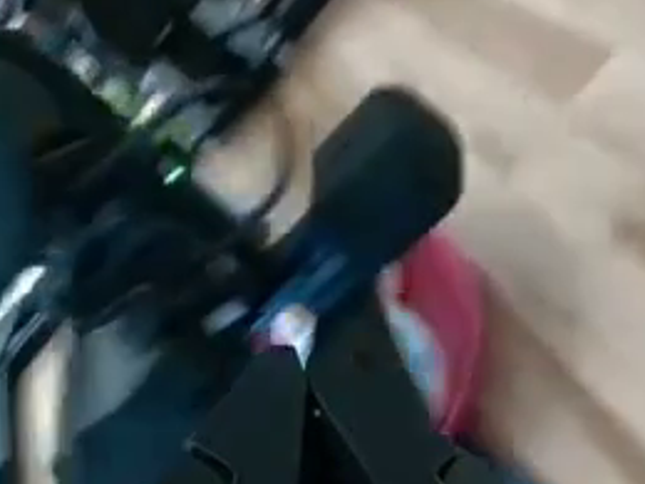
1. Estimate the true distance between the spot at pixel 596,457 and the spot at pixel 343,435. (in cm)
I'd say 30.5 cm.
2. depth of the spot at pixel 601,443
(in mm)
I'd say 354 mm.
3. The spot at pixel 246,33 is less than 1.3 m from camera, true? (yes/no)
Yes
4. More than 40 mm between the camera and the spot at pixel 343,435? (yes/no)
Yes
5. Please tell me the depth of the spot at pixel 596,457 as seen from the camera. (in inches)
The depth is 13.9 in.
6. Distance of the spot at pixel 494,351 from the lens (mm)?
Around 416 mm.
